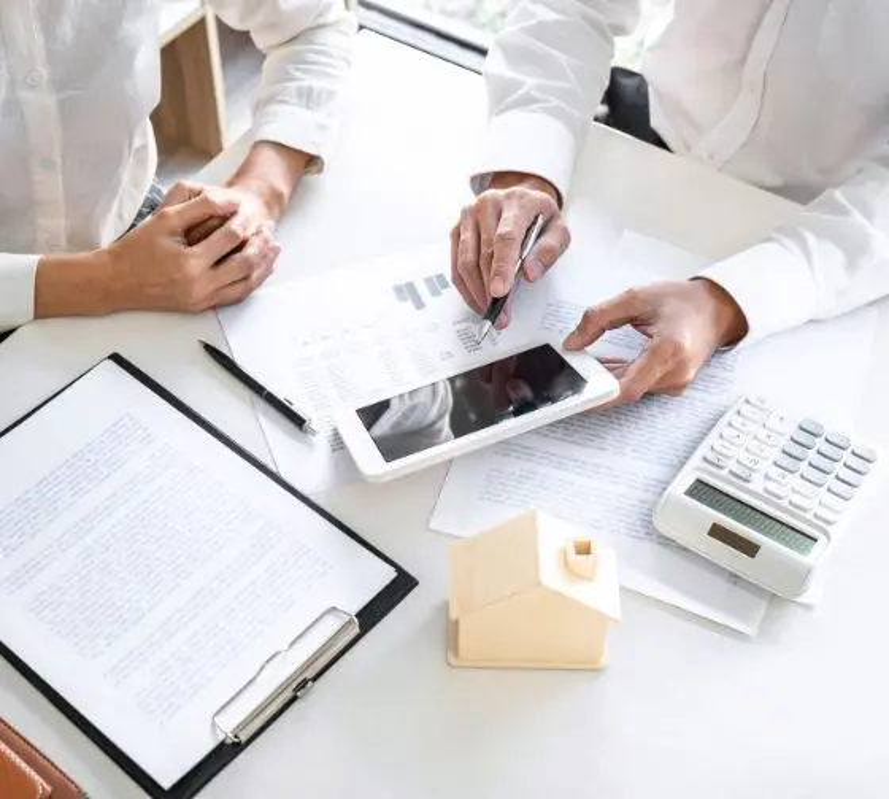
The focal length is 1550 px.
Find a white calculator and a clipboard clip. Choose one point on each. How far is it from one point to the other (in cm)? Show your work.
White calculator: at (767, 496), depth ~ 98.7 cm
Clipboard clip: at (288, 680), depth ~ 91.4 cm
Gap across the image ~ 31.5 cm
Depth gap = 98.7 - 91.4 = 7.3 cm
Distance = sqrt(gap across the image**2 + depth gap**2) = sqrt(31.5**2 + 7.3**2) = 32.3 cm
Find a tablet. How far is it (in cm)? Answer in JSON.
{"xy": [473, 409], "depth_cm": 103.2}
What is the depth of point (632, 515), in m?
1.011
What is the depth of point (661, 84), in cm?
132.5
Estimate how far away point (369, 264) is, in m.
1.144
